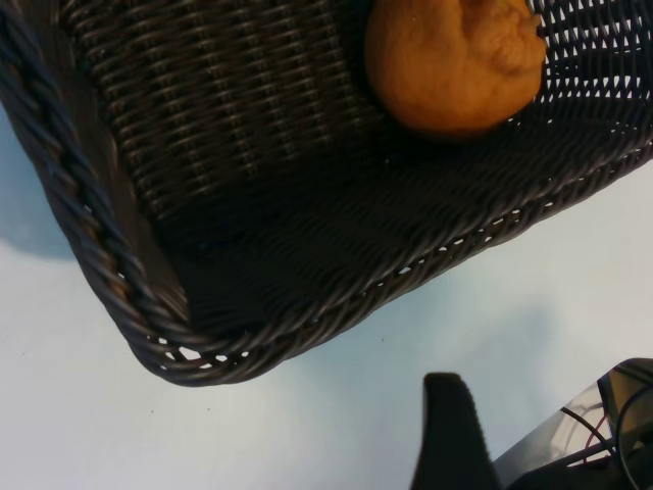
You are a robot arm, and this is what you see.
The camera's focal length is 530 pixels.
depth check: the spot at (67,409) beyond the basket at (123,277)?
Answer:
Yep.
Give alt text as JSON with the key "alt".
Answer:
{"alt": "A round fruit in a dark woven basket on a pale surface, with part of a gripper and some wires at the lower right"}
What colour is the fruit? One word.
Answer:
Orange
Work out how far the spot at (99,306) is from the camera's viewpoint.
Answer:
19 centimeters.
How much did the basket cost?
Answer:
I can't tell the basket's price from a photo.
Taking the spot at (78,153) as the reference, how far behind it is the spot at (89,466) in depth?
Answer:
7 centimeters.
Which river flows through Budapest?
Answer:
The Danube flows through Budapest.
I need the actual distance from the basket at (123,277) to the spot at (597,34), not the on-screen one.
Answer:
21 centimeters.
